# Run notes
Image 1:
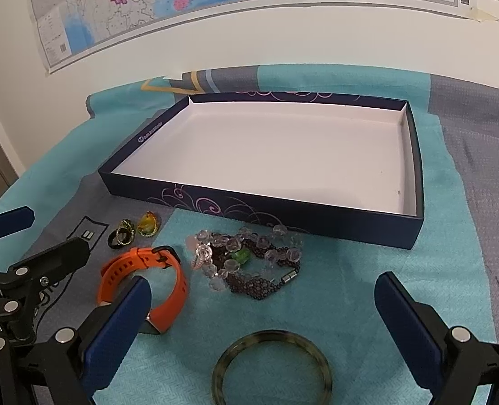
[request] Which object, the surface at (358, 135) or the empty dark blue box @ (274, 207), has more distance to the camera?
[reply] The surface at (358, 135).
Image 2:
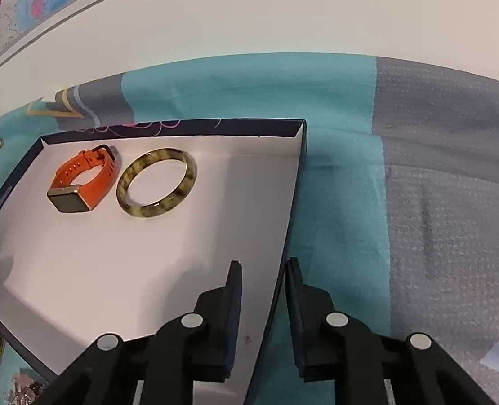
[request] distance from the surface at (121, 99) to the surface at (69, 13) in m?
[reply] About 0.136 m.
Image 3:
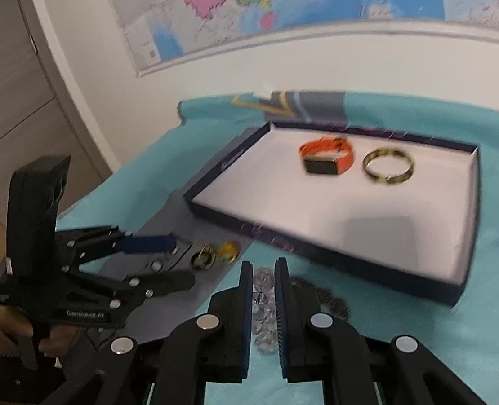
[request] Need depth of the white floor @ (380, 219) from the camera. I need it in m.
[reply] About 0.238 m.
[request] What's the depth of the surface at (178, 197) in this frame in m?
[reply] About 0.381 m.
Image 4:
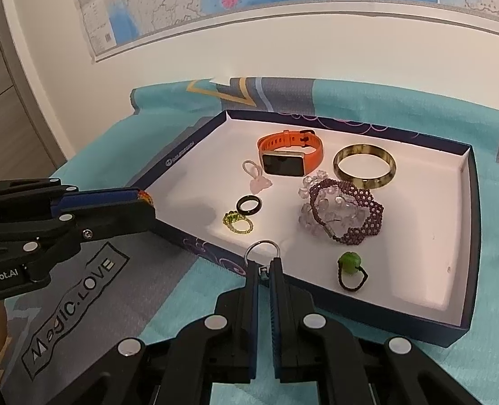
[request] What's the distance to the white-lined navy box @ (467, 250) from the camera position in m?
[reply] About 0.147 m.
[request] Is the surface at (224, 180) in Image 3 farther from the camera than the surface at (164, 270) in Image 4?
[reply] Yes.
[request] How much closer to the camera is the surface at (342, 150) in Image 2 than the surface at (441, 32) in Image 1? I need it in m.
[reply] 0.069 m.
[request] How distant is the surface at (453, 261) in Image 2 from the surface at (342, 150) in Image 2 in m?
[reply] About 0.104 m.
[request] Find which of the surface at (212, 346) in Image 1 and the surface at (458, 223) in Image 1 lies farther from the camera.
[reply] The surface at (458, 223) in Image 1.
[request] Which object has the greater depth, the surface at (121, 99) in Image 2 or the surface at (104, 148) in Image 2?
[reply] The surface at (121, 99) in Image 2.
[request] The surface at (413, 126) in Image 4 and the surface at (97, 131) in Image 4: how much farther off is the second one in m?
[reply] About 0.603 m.
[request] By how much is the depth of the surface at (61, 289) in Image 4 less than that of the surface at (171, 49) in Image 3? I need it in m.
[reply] 0.351 m.
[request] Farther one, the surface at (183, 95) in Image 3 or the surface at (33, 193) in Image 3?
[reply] The surface at (183, 95) in Image 3.
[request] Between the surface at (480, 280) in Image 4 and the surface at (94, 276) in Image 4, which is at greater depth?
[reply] The surface at (94, 276) in Image 4.
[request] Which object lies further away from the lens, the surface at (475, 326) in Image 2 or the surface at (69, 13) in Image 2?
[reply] The surface at (69, 13) in Image 2.
